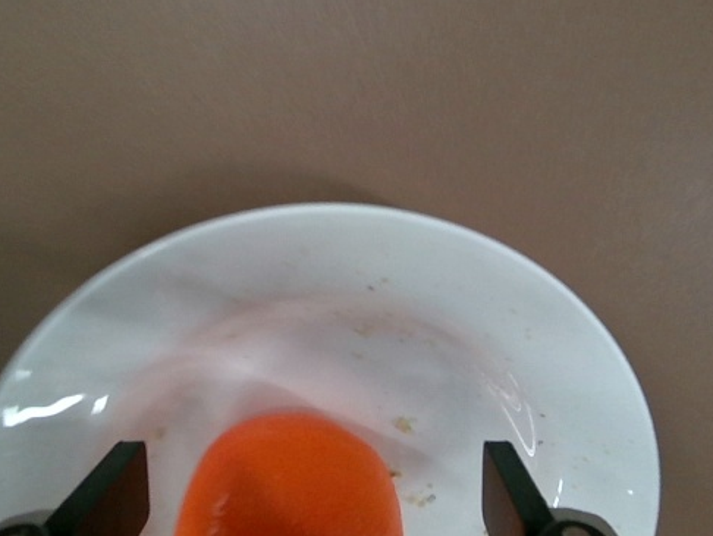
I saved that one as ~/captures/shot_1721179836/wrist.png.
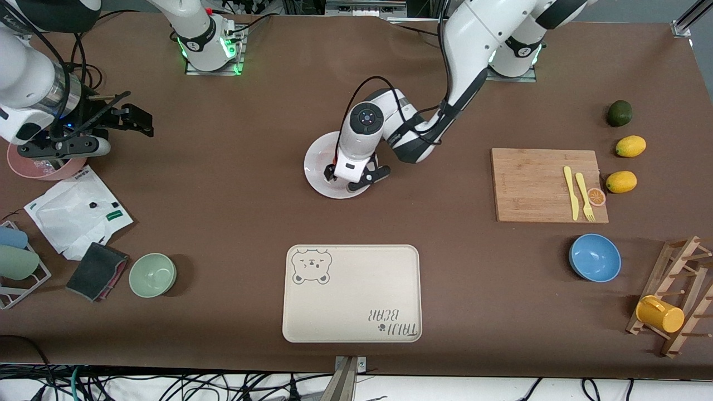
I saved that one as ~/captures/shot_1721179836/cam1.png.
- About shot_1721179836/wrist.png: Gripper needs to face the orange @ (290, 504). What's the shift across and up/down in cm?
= 0.8 left, 1.6 down
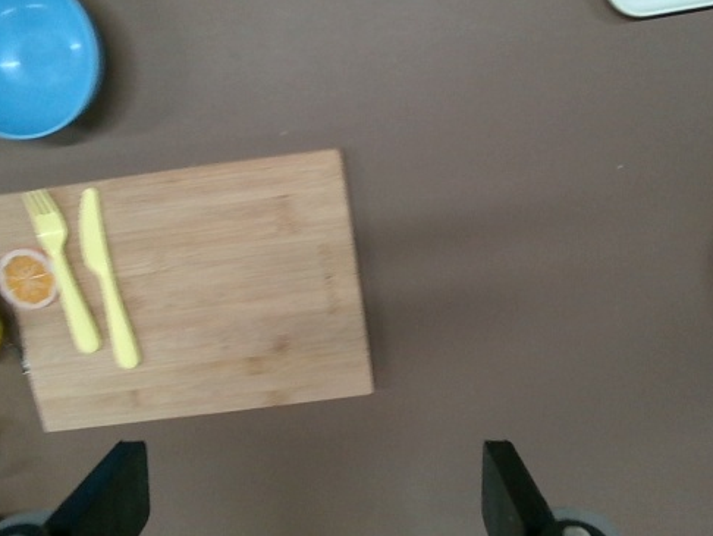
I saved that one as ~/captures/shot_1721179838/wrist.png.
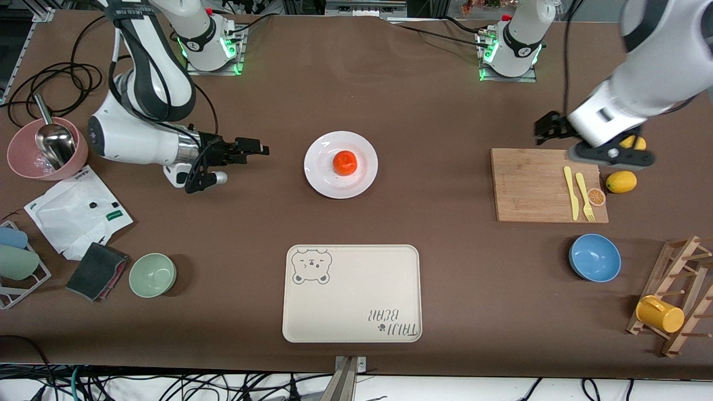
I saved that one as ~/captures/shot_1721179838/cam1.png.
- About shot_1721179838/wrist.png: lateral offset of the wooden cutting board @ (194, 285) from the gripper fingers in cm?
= 13.8 left
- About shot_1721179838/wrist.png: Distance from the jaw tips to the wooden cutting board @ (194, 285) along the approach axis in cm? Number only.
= 36.5
